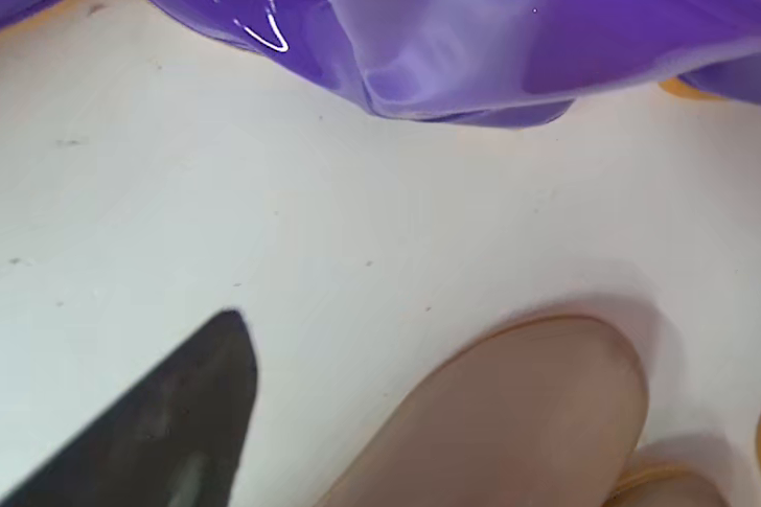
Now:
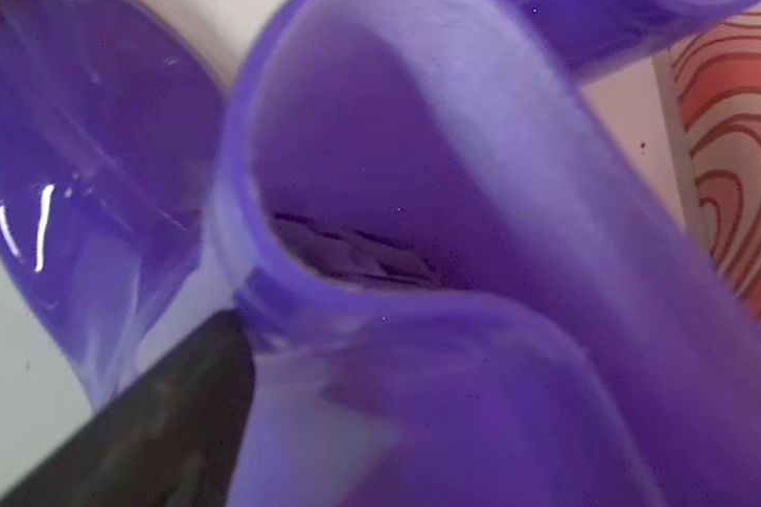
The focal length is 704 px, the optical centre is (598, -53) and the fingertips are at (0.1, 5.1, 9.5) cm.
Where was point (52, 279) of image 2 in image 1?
[297, 49]
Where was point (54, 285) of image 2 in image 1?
[301, 52]
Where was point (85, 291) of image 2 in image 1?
[319, 44]
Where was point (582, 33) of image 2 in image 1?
out of view
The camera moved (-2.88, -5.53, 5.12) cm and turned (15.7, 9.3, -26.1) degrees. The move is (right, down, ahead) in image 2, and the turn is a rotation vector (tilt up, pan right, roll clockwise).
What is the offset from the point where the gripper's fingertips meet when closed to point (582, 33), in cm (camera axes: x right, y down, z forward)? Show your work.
In image 1: out of view, so can't triangulate
Depth ≈ 16.4 cm
Right of the camera = (x − centre x) × depth ÷ focal length = (582 − 598) × 16.4 ÷ 704 = -0.4 cm
Down from the camera = (y − centre y) × depth ÷ focal length = (33 − (-53)) × 16.4 ÷ 704 = 2.0 cm
Offset = (right, down, depth) − fingertips = (-0.4, 2.0, 16.4) − (0.1, 5.1, 9.5) = (-0.5, -3.1, 6.9) cm
If I closed now, would that point be between the fingertips? no
